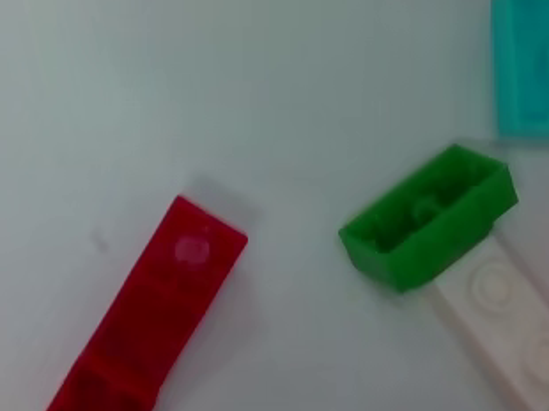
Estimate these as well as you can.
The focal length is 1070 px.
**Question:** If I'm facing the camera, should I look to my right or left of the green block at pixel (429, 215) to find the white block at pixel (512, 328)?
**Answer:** left

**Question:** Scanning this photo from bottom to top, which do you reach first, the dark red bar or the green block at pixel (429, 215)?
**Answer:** the dark red bar

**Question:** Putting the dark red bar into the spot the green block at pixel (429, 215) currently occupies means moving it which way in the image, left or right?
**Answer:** right

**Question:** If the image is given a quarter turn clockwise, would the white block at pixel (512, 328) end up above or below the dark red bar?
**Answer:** below

